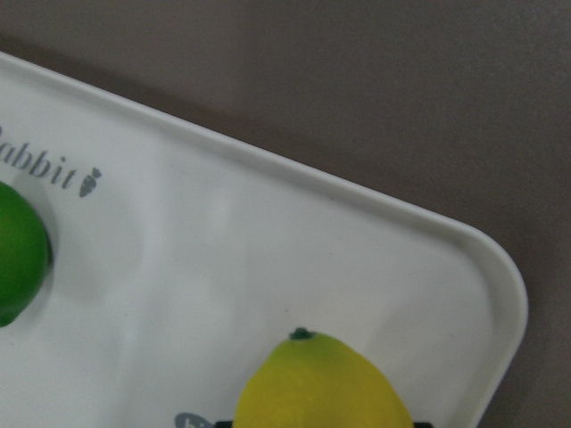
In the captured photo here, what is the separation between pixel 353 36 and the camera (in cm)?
16.1

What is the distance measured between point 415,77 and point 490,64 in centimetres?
2.6

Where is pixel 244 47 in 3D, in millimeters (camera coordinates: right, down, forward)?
(-18, -69, 172)

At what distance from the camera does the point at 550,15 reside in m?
0.143

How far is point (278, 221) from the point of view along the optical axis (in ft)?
0.579

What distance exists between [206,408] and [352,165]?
5.26 inches

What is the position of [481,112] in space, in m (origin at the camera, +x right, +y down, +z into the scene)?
(0.072, -0.037, 0.153)

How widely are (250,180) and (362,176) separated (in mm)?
48

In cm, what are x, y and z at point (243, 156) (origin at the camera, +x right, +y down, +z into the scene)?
(-1.8, -2.4, 17.2)

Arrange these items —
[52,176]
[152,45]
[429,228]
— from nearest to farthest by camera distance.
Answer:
[429,228], [152,45], [52,176]

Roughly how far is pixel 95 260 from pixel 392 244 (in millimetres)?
141

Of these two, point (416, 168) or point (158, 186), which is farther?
point (158, 186)

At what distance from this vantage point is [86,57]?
19.1cm

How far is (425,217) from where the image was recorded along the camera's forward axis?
154 millimetres

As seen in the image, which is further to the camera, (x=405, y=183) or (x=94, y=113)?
(x=94, y=113)

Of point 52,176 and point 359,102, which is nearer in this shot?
point 359,102

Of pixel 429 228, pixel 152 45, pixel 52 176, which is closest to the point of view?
pixel 429 228

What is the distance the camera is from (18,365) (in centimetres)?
22.2

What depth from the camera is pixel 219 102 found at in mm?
178

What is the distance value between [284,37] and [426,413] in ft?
0.540

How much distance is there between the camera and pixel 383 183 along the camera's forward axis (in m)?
0.165

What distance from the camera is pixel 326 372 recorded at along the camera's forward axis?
0.124 m

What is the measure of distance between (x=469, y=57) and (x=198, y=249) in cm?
13.5
